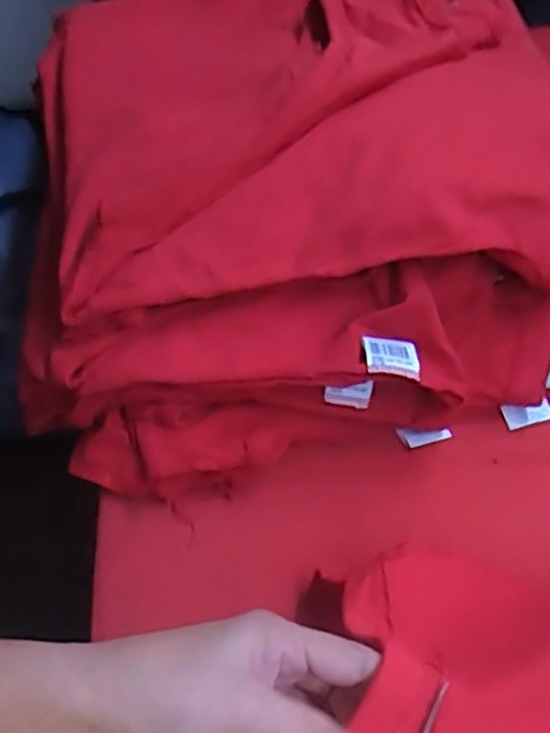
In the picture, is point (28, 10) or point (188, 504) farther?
point (28, 10)

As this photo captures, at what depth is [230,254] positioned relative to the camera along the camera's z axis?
1.519 feet

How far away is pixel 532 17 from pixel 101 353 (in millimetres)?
623

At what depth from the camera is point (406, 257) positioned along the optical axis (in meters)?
0.44

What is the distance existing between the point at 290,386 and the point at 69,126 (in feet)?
0.94

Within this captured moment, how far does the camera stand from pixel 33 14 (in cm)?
121.1

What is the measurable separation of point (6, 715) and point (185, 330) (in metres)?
0.28

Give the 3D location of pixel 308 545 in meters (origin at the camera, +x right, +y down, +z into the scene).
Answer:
(0.022, 0.121, 0.469)

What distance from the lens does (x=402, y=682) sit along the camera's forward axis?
26.6cm

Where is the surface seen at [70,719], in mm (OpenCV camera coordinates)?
(-74, 129, 234)

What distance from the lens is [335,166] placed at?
0.47 metres

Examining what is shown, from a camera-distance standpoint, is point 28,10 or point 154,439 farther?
point 28,10

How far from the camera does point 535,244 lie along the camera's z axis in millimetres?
473

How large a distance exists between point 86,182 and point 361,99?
0.19m

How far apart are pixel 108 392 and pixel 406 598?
0.722 ft

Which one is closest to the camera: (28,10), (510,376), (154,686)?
(154,686)

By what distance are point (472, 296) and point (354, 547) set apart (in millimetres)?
174

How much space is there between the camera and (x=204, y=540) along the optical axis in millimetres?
463

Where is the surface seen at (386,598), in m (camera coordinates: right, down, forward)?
(0.058, 0.122, 0.368)

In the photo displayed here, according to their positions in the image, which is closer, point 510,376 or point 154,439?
point 154,439

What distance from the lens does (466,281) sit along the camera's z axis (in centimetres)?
47.4

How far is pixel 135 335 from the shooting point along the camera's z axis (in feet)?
1.53

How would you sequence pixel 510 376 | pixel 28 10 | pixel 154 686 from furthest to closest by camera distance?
pixel 28 10 → pixel 510 376 → pixel 154 686
